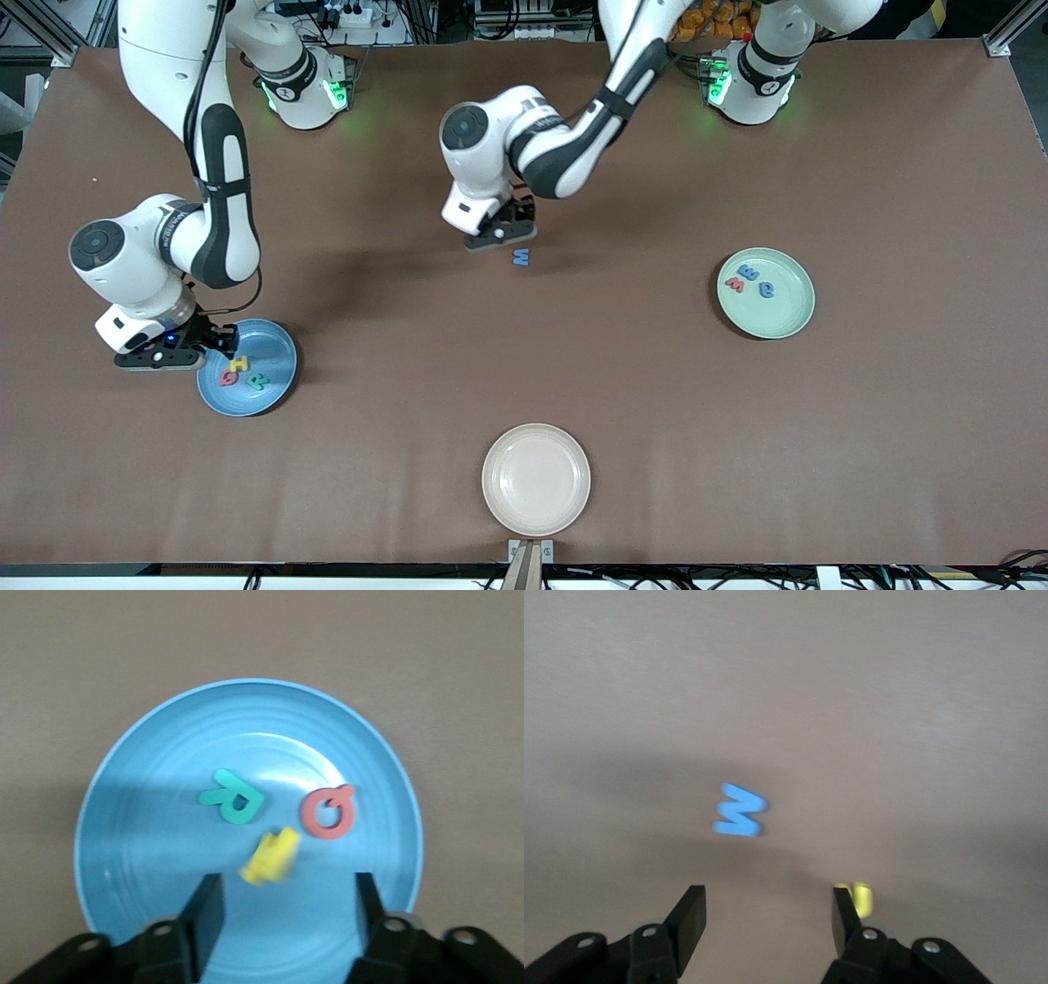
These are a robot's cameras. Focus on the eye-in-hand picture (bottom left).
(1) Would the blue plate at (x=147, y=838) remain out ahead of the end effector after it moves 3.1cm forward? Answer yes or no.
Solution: Yes
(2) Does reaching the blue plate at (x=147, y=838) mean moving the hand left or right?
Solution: Left
